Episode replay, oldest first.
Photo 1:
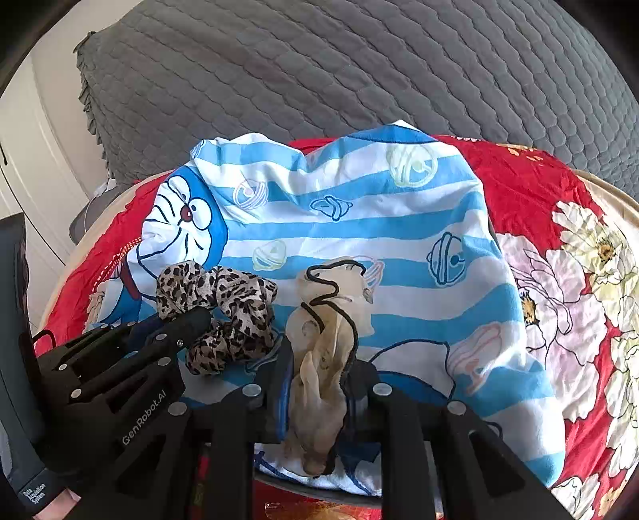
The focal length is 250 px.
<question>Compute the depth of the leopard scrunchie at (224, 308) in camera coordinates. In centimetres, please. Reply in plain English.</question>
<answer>Its depth is about 14.2 cm.</answer>
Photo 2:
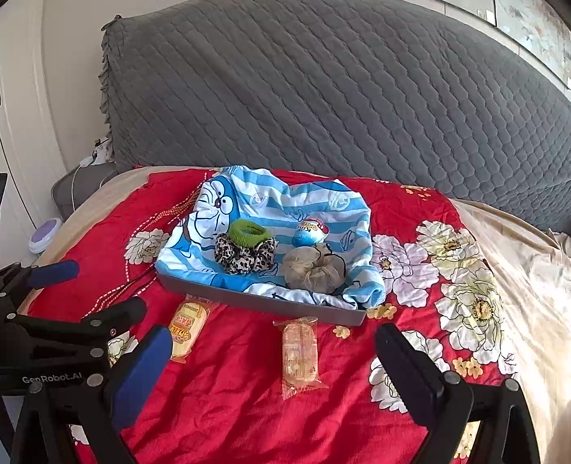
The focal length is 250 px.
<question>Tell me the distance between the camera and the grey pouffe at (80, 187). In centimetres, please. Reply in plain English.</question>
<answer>About 74.4 cm.</answer>
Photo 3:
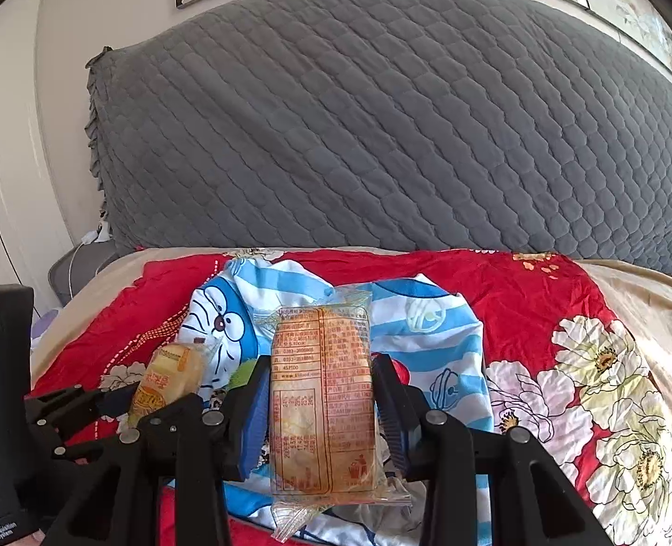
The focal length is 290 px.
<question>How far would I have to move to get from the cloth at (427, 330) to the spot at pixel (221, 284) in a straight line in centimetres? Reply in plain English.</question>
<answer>Roughly 22.1 cm.</answer>
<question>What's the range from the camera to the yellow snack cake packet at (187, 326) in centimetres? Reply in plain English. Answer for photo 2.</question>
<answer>Estimated at 27.4 cm.</answer>
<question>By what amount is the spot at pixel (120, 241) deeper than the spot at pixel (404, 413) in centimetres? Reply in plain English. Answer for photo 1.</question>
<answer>Roughly 21.4 cm farther from the camera.</answer>
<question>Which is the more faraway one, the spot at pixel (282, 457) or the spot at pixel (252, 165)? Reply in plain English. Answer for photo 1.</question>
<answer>The spot at pixel (252, 165) is further away.</answer>
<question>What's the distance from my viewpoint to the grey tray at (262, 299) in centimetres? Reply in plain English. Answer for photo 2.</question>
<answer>It's roughly 29.6 cm from the lens.</answer>
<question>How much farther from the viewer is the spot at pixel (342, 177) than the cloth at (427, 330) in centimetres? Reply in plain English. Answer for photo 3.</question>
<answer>23.2 cm farther.</answer>
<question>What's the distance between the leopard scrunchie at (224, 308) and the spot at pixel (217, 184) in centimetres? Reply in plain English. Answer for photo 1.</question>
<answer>About 13.1 cm apart.</answer>
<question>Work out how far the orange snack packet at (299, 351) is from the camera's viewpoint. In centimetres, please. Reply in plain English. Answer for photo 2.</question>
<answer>Approximately 24.3 cm.</answer>
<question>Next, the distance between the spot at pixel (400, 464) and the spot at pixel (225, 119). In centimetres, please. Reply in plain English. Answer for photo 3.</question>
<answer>Straight line: 57.7 cm.</answer>
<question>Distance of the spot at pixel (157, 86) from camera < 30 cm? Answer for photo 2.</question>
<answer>No.</answer>
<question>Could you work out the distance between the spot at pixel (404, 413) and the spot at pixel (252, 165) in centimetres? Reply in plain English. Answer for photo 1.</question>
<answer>The distance is about 22.0 cm.</answer>
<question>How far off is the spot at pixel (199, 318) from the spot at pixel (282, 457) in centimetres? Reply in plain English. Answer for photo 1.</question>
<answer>I'd say 8.8 cm.</answer>
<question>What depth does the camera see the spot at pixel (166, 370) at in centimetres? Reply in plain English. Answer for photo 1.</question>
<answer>Depth: 8.6 cm.</answer>
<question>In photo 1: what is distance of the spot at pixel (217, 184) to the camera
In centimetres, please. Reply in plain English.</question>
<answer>Close to 20.6 cm.</answer>
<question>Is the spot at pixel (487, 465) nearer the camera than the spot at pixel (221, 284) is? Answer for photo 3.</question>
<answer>Yes.</answer>
